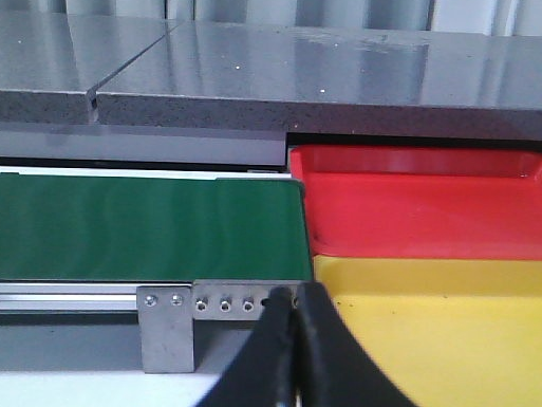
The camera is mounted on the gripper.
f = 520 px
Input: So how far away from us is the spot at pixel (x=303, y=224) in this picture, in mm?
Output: about 395 mm
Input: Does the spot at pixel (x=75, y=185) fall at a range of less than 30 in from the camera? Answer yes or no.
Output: yes
